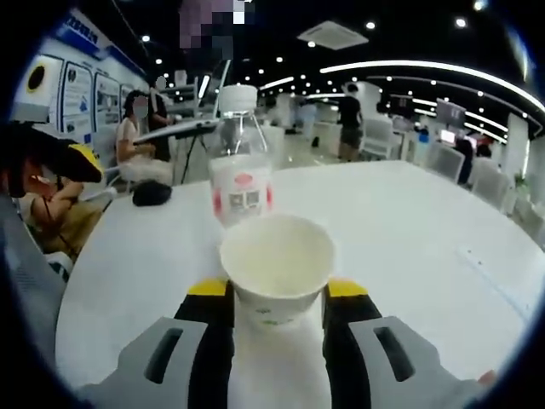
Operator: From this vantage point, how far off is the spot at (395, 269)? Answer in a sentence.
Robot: It's roughly 0.17 meters from the lens.
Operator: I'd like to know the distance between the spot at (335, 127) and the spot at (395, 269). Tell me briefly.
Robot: Approximately 4.46 meters.
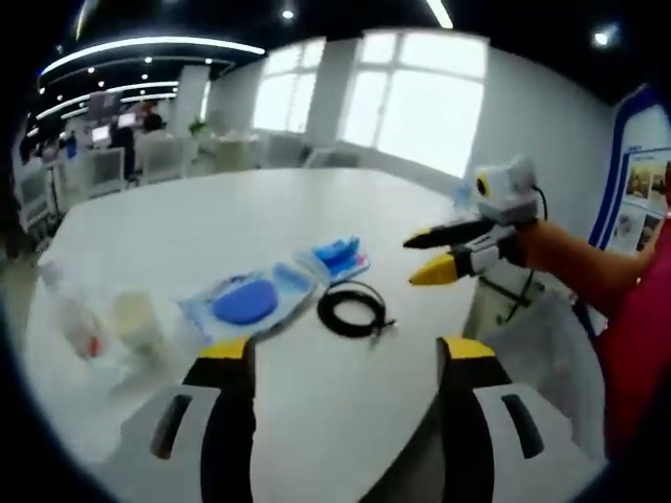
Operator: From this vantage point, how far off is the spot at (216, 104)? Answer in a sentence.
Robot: It's roughly 4.59 meters from the lens.
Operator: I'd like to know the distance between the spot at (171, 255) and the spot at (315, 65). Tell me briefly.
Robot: Approximately 3.72 meters.
